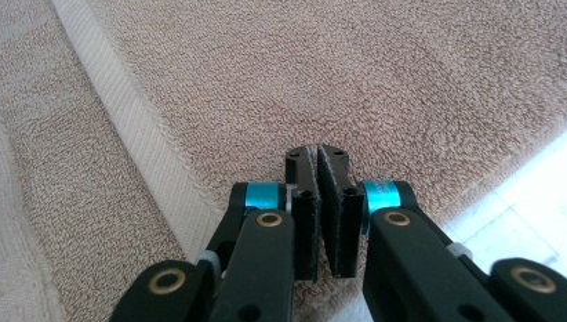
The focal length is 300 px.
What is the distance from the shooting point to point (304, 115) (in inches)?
4.96

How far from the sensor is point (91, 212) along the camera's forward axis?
12.4 cm

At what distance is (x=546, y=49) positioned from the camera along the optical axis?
0.461 ft

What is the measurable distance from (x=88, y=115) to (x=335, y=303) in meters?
0.138

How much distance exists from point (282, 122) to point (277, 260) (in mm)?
82

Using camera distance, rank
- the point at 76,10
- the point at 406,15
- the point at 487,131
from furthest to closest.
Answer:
the point at 76,10
the point at 406,15
the point at 487,131

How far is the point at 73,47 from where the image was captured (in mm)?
165

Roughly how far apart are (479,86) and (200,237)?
0.135 meters

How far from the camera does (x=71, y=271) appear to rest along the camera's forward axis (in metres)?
0.115

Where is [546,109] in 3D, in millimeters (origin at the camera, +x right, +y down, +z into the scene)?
(105, -20, 119)

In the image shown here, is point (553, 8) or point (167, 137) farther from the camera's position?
point (553, 8)

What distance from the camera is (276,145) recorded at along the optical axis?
125 mm

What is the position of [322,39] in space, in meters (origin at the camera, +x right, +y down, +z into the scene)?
(0.019, -0.061, 0.151)

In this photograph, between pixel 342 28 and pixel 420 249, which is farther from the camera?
pixel 342 28

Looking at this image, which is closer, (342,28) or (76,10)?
(342,28)

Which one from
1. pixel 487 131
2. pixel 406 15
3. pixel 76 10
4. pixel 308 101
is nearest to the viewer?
pixel 487 131

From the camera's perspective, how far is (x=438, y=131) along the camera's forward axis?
112 millimetres

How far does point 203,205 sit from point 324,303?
0.050 m

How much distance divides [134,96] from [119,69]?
2.7 centimetres

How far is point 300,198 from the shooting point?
7.8cm

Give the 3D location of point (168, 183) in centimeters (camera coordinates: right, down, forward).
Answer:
(-4.4, 0.9, 11.6)

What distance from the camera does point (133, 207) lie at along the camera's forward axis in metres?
0.124

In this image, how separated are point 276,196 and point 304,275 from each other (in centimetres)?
2.3
